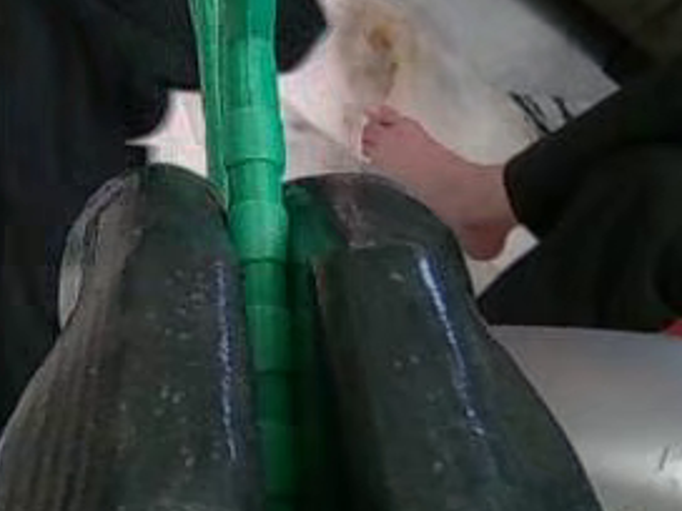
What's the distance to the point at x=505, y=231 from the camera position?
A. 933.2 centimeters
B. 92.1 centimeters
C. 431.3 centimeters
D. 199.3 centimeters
B
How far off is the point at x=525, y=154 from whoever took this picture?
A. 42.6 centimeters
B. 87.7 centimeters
B
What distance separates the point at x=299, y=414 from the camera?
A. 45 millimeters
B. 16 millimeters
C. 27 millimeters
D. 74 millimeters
D
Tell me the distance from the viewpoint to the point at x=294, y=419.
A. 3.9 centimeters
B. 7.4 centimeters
B
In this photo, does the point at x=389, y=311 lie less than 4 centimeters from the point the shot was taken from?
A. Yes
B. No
B
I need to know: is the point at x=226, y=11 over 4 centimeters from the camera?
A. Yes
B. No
A
